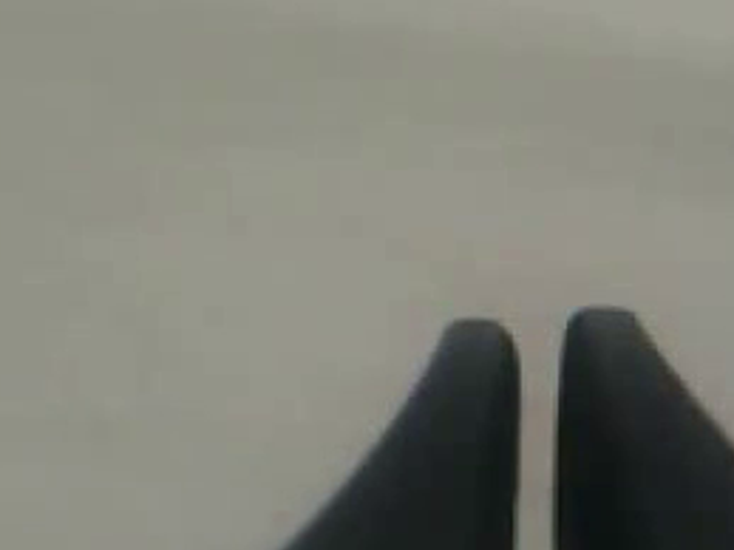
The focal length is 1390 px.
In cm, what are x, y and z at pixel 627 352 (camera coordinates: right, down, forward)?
(2.1, 0.6, 11.0)

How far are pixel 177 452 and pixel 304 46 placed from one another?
0.643 ft

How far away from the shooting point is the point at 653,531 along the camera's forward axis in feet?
0.27

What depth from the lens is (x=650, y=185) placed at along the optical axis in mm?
439

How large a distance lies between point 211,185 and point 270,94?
0.06 meters

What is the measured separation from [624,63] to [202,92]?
0.15 meters

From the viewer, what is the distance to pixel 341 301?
0.40 m

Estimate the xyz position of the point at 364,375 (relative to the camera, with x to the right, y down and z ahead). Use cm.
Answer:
(0.0, 2.6, 37.3)

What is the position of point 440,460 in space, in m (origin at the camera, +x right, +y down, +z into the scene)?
(0.005, 0.012, 0.092)

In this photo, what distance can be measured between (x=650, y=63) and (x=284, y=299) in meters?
0.18

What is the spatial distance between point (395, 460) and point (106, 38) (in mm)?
436

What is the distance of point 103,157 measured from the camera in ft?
1.47

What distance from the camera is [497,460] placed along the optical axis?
95 millimetres

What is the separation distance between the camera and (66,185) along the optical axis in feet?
1.43

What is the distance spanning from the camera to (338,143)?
0.46m

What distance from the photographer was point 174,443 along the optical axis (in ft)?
1.17

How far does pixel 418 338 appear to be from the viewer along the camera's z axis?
38.3 cm
